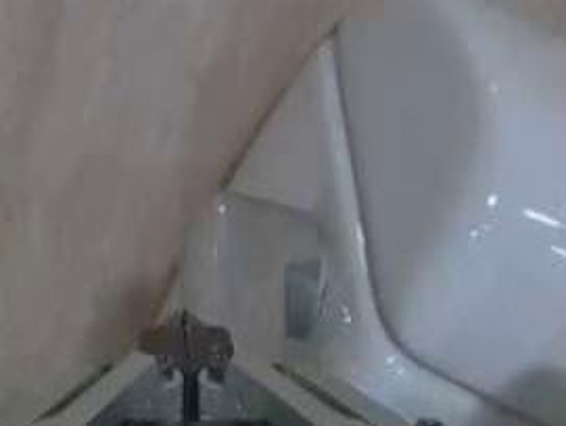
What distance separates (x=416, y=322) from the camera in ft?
0.797

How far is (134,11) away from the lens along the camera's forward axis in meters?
0.373

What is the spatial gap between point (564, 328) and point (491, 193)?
1.65 inches

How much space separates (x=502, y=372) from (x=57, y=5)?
0.861ft

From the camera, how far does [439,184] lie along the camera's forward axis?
248 mm

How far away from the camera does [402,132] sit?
276mm

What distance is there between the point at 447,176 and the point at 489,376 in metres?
0.052

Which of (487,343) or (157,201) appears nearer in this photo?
(487,343)

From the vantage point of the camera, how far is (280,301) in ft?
0.891

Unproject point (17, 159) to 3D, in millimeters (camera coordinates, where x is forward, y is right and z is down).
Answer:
(419, -171, -25)

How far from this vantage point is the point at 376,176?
0.278m

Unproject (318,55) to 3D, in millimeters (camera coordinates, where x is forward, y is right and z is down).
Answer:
(351, 17, -60)

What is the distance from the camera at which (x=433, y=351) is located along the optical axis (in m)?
0.244

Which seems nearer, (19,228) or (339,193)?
(339,193)

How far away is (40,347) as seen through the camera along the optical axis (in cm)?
51.6

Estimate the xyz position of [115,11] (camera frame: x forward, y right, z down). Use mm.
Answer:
(371, -94, -85)

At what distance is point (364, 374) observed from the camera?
25.0 centimetres

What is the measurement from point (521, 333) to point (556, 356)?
14 millimetres

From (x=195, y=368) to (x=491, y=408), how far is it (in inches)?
5.49

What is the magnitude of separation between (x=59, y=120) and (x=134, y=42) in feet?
0.214

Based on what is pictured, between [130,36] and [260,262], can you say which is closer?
[260,262]
